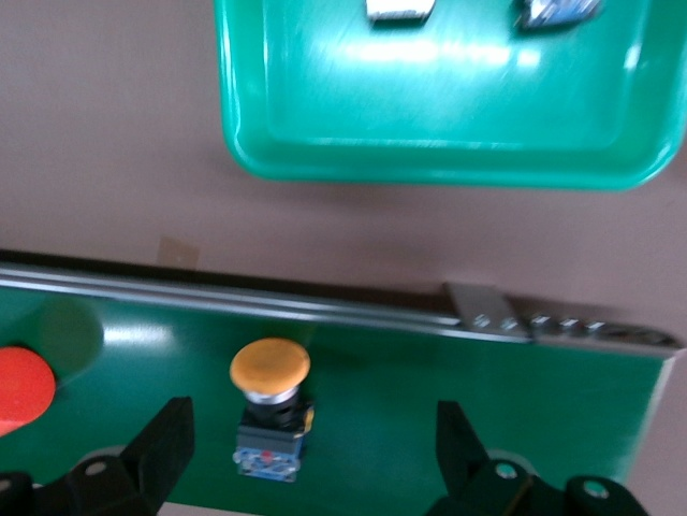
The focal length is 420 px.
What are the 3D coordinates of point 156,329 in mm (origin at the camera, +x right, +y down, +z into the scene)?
(-107, 39, 232)

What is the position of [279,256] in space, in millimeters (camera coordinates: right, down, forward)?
(-46, -2, 287)

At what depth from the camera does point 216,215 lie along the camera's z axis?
28.2cm

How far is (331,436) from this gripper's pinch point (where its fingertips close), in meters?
0.092

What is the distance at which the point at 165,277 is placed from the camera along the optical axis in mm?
301

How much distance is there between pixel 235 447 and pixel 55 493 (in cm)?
16.2

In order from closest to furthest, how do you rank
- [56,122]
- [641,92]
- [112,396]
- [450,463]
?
[450,463]
[641,92]
[112,396]
[56,122]

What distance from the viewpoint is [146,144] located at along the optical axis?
0.892 ft

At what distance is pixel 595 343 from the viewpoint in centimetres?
21.5

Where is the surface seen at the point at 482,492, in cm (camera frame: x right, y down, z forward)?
(3.2, 5.4, 9.6)

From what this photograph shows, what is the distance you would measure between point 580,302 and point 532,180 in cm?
9.9

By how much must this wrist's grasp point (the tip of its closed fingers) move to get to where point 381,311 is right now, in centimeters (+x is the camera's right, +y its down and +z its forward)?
(3.0, -3.1, 6.8)

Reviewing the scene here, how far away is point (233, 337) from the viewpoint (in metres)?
0.229

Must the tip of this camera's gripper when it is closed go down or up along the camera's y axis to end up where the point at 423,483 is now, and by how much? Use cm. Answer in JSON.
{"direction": "down", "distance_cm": 7.5}

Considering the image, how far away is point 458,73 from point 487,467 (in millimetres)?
213

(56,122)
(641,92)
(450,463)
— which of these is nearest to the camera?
(450,463)

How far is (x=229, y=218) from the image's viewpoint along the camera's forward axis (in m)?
0.282

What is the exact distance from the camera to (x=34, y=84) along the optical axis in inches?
10.49

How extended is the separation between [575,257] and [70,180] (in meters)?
0.344

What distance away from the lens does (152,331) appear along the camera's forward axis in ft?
0.764

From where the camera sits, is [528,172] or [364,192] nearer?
[528,172]

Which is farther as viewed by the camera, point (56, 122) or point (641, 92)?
point (56, 122)

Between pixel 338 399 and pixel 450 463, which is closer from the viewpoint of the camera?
pixel 450 463

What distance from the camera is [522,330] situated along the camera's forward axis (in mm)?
222

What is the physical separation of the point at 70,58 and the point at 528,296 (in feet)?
1.094

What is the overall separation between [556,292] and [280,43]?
23.6 cm

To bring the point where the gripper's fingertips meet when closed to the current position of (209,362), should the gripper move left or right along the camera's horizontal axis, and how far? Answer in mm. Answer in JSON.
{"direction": "left", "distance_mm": 67}
